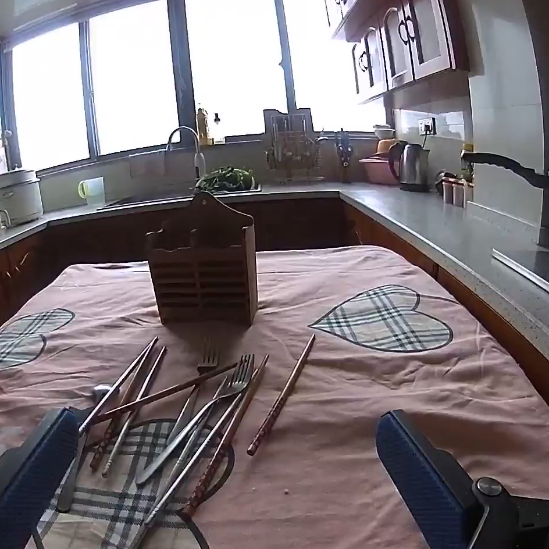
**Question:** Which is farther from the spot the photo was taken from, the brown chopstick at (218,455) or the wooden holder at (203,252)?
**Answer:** It would be the wooden holder.

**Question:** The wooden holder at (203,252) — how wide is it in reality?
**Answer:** Around 15.4 cm, I'd say.

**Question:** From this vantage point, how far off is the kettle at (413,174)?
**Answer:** The depth is 139.5 cm.

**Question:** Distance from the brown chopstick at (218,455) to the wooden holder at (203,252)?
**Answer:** About 28.3 cm apart.

